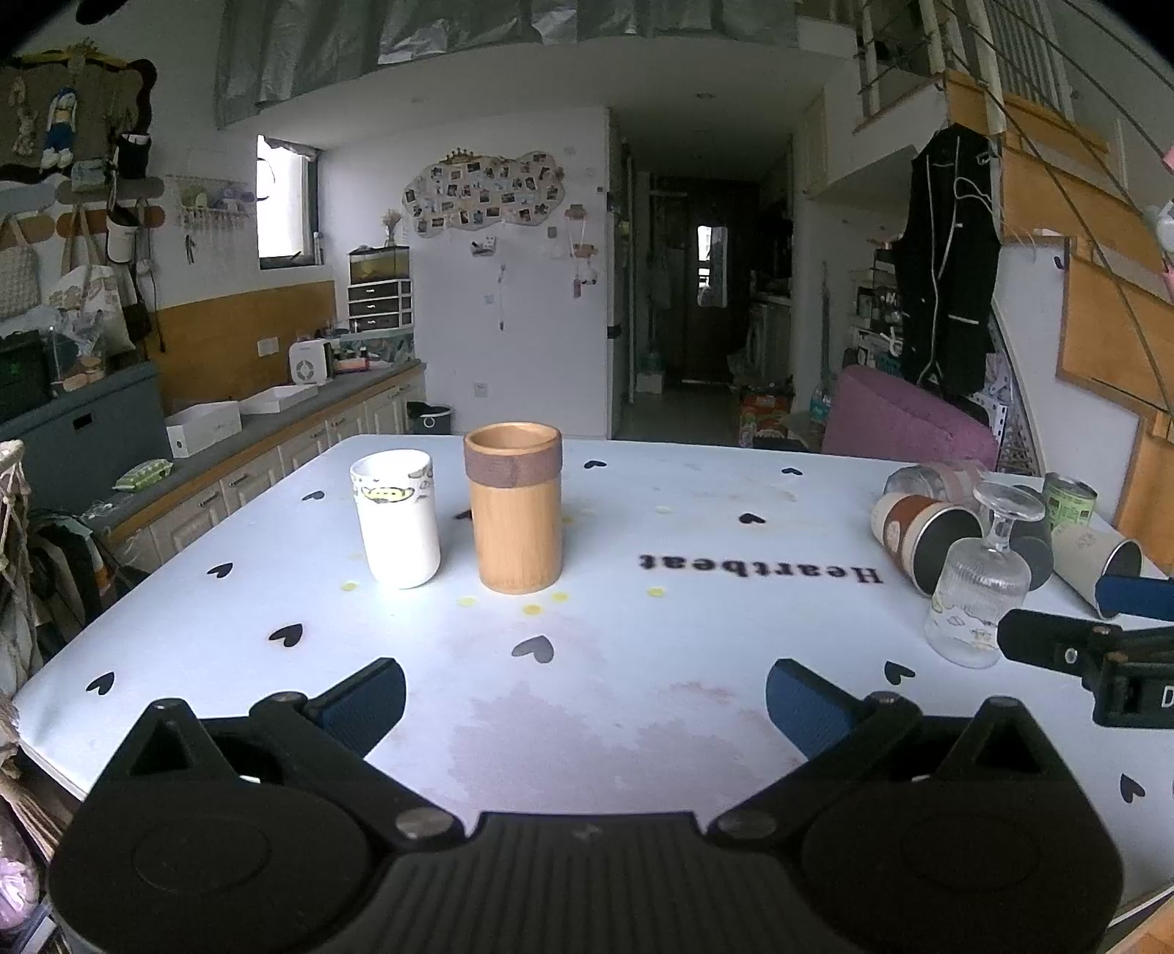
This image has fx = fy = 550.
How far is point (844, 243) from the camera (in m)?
2.25
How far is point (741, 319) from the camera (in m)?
4.35
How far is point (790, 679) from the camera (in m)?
0.12
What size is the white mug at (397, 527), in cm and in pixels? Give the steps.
Actual size ≈ 11.2 cm
Opposite edges: (389, 450), (404, 588)
Size in the image = sqrt((404 - 389)^2 + (588 - 450)^2) = 139 px
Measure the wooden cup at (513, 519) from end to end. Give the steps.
Actual size ≈ 13.3 cm
Opposite edges: (513, 423), (513, 594)
Size in the image = 594 - 423 = 171 px
